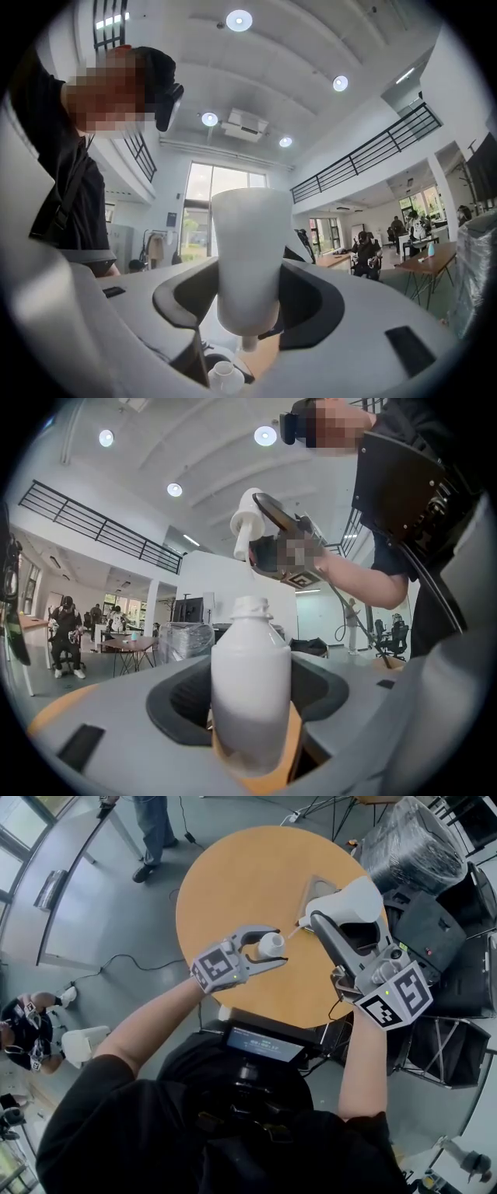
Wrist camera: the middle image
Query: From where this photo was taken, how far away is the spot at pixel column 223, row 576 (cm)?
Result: roughly 392.0 centimetres
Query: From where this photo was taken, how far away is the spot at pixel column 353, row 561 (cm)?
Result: roughly 313.9 centimetres
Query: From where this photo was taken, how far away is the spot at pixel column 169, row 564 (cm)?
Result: roughly 530.3 centimetres
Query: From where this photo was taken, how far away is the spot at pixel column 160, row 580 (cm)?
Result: roughly 429.5 centimetres
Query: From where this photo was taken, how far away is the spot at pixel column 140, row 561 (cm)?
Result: roughly 352.6 centimetres
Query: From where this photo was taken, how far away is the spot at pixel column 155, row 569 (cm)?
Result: roughly 411.2 centimetres
